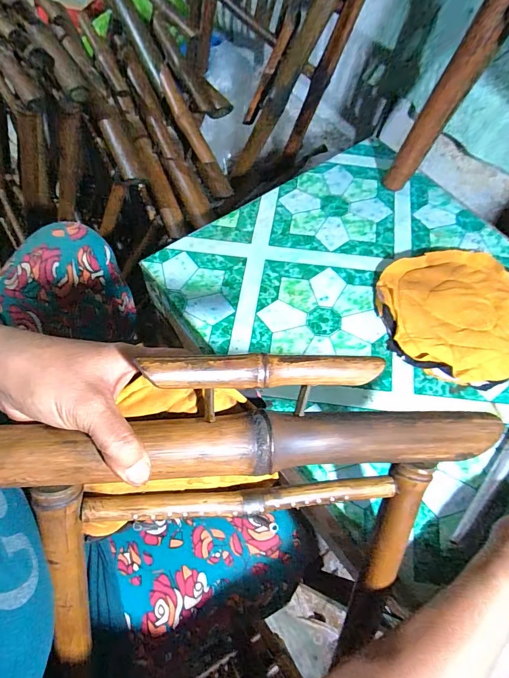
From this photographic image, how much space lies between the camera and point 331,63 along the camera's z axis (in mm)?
622

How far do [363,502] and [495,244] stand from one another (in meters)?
0.386

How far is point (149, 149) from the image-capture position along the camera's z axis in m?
0.573

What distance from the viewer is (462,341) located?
449 millimetres

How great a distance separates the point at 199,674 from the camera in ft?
1.927

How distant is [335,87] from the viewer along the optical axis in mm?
725

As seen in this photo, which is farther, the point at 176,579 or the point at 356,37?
the point at 356,37

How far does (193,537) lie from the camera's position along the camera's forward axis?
0.374m

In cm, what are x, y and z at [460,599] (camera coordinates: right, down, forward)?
(15.1, 20.2, 27.5)

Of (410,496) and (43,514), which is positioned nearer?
(43,514)

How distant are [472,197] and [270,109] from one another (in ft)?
1.130

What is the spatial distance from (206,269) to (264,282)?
0.074 meters

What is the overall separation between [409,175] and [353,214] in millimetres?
91

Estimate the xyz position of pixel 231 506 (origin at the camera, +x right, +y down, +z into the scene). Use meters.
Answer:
(-0.020, 0.126, 0.248)

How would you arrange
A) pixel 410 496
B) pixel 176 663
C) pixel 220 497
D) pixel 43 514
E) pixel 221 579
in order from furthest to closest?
pixel 176 663 → pixel 221 579 → pixel 410 496 → pixel 220 497 → pixel 43 514

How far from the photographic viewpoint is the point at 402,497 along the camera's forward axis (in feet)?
0.946

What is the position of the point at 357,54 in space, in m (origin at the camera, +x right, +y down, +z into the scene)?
(0.147, -0.435, 0.666)

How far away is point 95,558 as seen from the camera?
0.325 meters

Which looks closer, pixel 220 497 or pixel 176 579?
pixel 220 497

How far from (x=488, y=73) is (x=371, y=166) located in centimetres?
15.1

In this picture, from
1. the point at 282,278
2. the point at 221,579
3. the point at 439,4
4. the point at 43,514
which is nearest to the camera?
the point at 43,514

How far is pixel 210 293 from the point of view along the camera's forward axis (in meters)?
0.444

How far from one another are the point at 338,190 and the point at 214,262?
0.215 metres
